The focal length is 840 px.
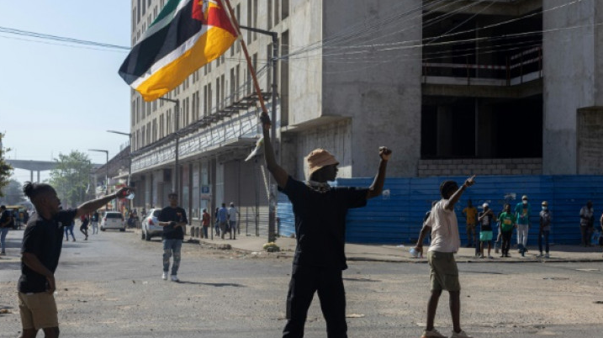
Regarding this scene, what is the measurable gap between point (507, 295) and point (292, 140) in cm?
2681

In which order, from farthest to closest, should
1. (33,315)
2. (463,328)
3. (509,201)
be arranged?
(509,201) > (463,328) > (33,315)

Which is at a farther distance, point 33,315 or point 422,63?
point 422,63

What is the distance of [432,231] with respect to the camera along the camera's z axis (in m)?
9.98

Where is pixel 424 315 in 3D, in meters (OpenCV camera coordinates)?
(1.71, 2.04, 11.72)

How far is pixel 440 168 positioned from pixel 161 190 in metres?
46.2

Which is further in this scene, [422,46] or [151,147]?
[151,147]

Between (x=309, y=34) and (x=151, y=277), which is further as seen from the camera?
(x=309, y=34)

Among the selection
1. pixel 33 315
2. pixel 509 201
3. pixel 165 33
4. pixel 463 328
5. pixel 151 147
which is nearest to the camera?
pixel 33 315

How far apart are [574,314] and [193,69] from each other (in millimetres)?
7637

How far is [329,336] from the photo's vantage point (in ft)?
20.9

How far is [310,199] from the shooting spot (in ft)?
20.8

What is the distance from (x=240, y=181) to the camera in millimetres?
49603

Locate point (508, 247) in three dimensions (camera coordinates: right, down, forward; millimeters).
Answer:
(6353, 2414, 25804)

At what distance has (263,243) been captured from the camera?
3405 centimetres

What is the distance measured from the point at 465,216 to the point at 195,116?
34.2m

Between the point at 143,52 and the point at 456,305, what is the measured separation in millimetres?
8284

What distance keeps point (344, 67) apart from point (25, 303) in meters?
28.1

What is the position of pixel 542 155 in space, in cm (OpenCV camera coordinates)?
(993, -54, 3449)

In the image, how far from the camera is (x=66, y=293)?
1481 centimetres

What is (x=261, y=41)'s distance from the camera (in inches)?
1733

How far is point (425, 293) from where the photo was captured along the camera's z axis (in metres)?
14.9

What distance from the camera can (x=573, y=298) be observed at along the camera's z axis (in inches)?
559
